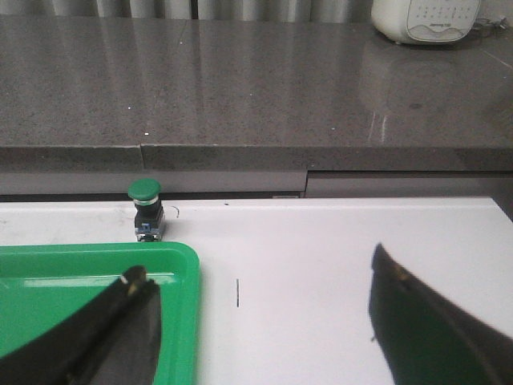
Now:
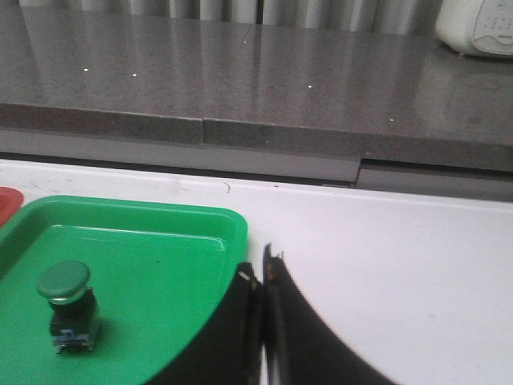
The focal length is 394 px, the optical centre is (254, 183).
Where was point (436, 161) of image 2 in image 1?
[378, 167]
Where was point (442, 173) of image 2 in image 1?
[385, 176]
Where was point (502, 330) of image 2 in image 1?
hidden
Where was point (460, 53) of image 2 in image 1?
[396, 42]
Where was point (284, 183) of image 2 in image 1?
[234, 199]
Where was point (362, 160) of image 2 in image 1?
[308, 171]
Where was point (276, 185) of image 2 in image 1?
[226, 203]
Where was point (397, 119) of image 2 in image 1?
[338, 127]
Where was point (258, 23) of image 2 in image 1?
[194, 18]
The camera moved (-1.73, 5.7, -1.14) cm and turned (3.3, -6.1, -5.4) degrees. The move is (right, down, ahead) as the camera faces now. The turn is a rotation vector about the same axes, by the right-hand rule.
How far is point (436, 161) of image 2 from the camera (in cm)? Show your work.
Same point in image 1: (378, 167)
Lens distortion: small
With the camera's turn undone = (378, 167) rotated by (-3.3, 6.1, 5.4) degrees = (426, 204)
Parallax in y = 204 - 161 = 43 px
Pixels from centre = 204 - 183 = 21 px
Depth = (focal length · move down - pixels from centre · move ahead) / parallax = (394 · 5.7 - 21 · (-1.14)) / 43 = (2245.8 - (-23.94)) / 43 = 2269.74 / 43 = 52.8 cm
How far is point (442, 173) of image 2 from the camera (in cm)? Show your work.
Same point in image 1: (385, 176)
Lens distortion: small
With the camera's turn undone = (385, 176) rotated by (-3.3, 6.1, 5.4) degrees = (433, 214)
Parallax in y = 214 - 173 = 41 px
Pixels from centre = 214 - 183 = 31 px
Depth = (focal length · move down - pixels from centre · move ahead) / parallax = (394 · 5.7 - 31 · (-1.14)) / 41 = (2245.8 - (-35.34)) / 41 = 2281.14 / 41 = 55.6 cm
